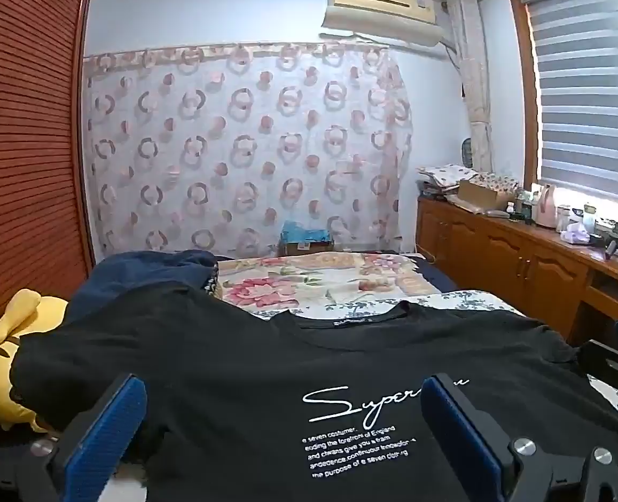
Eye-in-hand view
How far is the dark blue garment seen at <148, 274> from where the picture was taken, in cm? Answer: 36.5 cm
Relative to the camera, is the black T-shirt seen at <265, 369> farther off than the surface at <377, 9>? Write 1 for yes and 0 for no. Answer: 0
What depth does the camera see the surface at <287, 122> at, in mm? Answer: 2086 mm
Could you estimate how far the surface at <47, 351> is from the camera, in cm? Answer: 22.7 cm
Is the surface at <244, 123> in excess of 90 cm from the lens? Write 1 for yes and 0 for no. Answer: 1
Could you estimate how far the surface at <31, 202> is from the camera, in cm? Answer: 73.5 cm
